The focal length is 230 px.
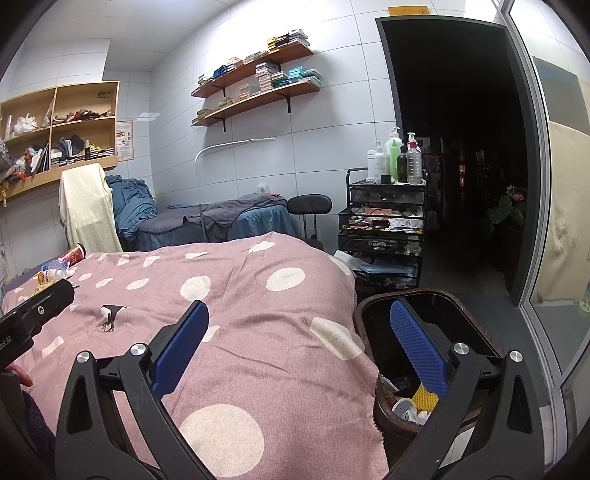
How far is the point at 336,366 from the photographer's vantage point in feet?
0.688

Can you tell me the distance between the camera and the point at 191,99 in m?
1.900

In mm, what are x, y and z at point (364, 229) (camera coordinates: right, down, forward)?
(236, -32, 804)

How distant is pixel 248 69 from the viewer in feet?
4.510

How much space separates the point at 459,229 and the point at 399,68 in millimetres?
2582

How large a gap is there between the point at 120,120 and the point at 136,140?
1.359 ft

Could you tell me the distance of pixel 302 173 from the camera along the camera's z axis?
1.558 meters

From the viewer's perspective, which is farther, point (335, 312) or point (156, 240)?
point (156, 240)

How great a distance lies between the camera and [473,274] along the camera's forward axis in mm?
1602

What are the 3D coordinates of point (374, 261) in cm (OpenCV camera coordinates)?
(33.0, 10.1, 95.9)

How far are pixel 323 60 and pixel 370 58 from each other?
1.084 ft

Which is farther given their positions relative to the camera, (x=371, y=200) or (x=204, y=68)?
(x=204, y=68)

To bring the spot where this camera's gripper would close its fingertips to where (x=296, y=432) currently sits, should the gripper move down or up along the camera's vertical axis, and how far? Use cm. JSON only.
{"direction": "down", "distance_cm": 11.6}

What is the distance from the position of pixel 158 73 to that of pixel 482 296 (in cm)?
448.1

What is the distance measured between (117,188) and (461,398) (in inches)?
115.48

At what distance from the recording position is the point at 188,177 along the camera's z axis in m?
2.204

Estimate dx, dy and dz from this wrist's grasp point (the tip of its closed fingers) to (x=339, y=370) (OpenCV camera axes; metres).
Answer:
(0.040, 0.102, 0.077)

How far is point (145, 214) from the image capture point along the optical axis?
1743mm

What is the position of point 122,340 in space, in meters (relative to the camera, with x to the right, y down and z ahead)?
(-0.255, 0.148, 0.227)

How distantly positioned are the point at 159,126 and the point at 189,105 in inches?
30.24

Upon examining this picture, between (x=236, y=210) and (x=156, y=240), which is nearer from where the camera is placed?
(x=236, y=210)

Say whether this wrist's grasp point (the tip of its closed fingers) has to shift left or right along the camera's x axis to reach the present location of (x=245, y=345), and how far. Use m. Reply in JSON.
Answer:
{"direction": "left", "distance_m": 0.061}

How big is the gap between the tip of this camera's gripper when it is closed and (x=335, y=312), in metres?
0.212

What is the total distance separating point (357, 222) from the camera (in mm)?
861

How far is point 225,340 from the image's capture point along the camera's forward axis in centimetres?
24.3

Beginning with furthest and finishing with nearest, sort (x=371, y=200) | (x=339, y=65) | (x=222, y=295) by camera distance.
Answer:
(x=339, y=65) → (x=371, y=200) → (x=222, y=295)

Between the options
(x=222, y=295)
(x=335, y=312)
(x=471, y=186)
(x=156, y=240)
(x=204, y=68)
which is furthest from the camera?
(x=471, y=186)
